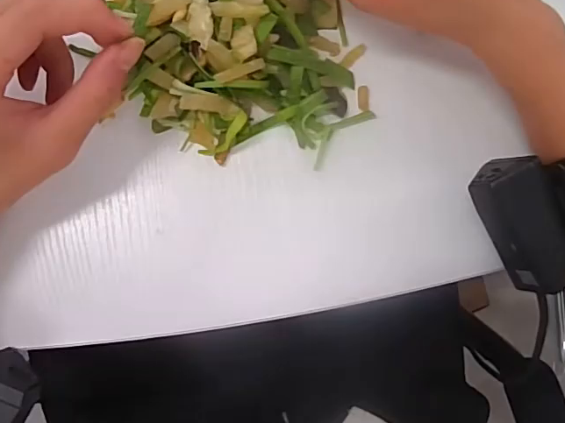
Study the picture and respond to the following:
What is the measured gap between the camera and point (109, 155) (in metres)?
0.261

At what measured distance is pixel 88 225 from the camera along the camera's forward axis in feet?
0.852

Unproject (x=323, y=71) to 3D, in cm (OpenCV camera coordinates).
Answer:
(2.0, -6.8, 25.7)

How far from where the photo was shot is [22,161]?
206 millimetres

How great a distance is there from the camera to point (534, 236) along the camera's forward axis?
0.238m

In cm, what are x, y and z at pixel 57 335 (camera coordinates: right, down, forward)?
(-11.5, 6.6, 25.5)

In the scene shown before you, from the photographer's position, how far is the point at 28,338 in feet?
0.833

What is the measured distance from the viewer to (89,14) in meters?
0.184

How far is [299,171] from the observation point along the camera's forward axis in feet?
0.871

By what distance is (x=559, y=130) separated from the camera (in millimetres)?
226

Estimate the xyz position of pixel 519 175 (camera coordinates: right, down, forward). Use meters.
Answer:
(0.108, -0.015, 0.230)

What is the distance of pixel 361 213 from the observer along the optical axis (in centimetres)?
27.0
